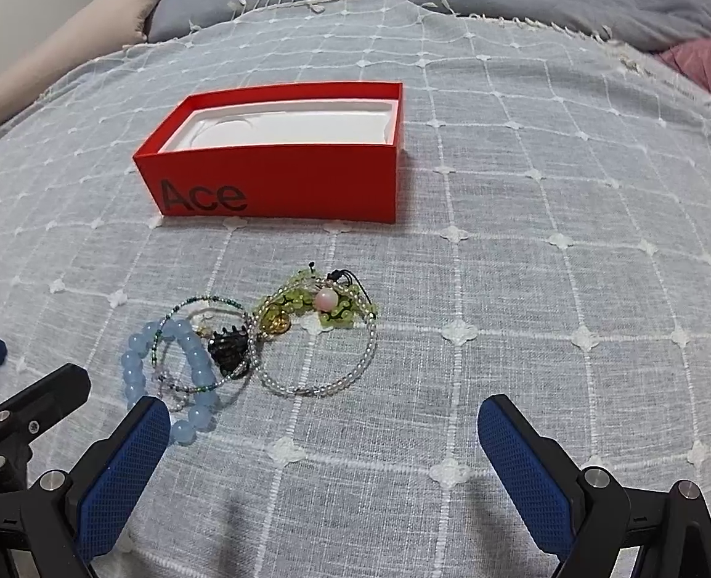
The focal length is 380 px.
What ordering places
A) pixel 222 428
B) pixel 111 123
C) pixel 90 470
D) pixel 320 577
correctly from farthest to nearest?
pixel 111 123
pixel 222 428
pixel 320 577
pixel 90 470

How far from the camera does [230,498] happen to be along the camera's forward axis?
146mm

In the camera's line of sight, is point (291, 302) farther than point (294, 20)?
No

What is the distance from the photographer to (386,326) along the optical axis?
7.64 inches

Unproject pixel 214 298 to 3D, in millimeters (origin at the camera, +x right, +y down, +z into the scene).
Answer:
(-83, 6, 212)

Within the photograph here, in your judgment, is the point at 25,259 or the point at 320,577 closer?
the point at 320,577

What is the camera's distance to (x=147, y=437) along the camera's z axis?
0.290 feet

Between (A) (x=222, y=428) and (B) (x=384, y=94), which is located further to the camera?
(B) (x=384, y=94)

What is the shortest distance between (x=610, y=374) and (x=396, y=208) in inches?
6.25

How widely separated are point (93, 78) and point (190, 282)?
70.0 cm

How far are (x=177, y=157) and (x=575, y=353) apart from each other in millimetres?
262

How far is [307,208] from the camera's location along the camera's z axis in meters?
0.240

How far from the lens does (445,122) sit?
0.308 m

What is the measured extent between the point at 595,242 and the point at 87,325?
13.58 inches

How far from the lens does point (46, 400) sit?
0.105 meters

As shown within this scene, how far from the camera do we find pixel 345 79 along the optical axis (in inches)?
14.83

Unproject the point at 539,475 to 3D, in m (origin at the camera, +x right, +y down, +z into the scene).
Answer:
(0.044, 0.043, 0.074)

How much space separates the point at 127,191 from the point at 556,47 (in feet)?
1.913

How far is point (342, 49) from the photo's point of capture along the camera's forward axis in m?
0.451

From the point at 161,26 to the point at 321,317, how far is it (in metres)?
0.869

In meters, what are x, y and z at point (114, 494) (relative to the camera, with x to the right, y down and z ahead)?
(-0.055, 0.048, 0.066)

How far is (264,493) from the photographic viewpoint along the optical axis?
14.7cm

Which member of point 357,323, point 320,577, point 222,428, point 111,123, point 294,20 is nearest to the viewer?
point 320,577
